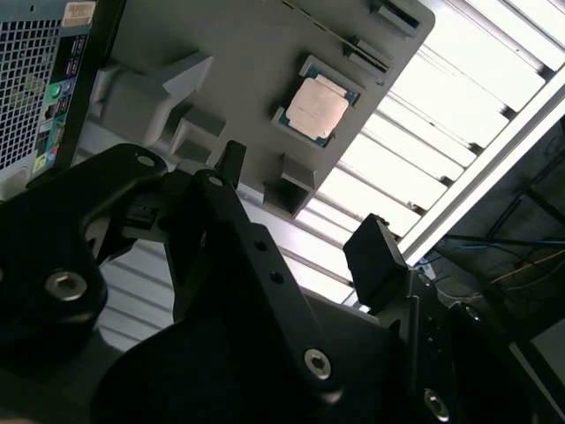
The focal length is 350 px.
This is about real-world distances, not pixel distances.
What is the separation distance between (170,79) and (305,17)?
13.5 centimetres

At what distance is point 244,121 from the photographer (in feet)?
1.032

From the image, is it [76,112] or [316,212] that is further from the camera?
[316,212]

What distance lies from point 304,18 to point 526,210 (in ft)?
4.355

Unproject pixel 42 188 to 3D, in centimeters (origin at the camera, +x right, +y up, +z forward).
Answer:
(-5.2, 0.5, 7.5)

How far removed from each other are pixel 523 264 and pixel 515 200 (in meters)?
0.318

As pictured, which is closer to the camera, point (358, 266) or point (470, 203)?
point (358, 266)

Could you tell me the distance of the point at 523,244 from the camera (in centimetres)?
129.8

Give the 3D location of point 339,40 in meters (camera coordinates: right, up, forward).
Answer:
(0.047, 0.136, 0.278)

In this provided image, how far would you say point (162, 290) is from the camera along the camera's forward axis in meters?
0.428

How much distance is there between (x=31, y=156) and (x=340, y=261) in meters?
0.313

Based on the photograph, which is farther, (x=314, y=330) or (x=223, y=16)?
(x=223, y=16)

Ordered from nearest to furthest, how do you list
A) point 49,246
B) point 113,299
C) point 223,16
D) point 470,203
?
1. point 49,246
2. point 223,16
3. point 470,203
4. point 113,299

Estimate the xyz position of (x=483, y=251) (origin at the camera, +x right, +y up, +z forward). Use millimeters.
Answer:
(786, -160, 1348)

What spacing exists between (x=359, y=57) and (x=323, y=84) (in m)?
0.035

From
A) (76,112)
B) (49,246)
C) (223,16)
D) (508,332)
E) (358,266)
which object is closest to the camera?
(49,246)

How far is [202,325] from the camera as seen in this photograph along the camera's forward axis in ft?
0.229

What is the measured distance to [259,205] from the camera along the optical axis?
36.5cm

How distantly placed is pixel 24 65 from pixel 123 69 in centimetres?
7.9

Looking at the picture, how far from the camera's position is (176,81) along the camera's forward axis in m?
0.210

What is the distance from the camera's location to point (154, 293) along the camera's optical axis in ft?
1.412

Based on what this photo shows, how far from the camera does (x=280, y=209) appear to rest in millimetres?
318

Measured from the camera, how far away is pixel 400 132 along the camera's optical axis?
32.3cm
